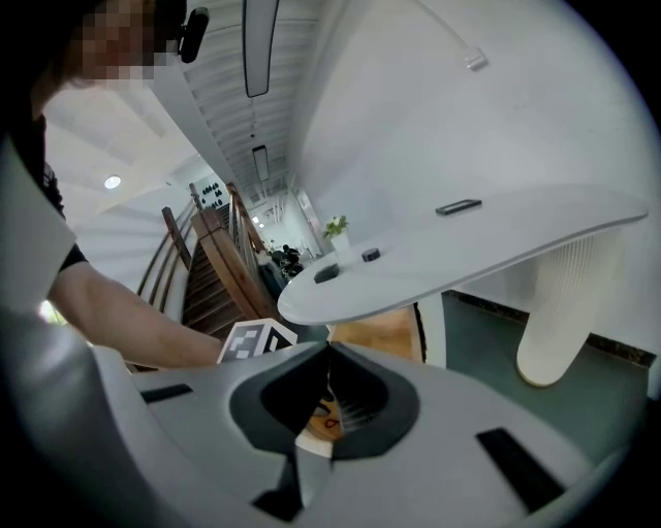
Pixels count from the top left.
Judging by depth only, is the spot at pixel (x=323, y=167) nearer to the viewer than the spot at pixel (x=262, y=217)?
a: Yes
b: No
a
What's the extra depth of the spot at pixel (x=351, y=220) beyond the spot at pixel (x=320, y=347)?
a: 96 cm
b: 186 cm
b
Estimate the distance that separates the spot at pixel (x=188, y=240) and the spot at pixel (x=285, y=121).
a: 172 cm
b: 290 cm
b
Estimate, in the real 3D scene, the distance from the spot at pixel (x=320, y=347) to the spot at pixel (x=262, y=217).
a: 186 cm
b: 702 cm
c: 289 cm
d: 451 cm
d
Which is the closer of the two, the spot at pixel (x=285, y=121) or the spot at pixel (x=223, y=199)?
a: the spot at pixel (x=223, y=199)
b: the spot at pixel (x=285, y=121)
b
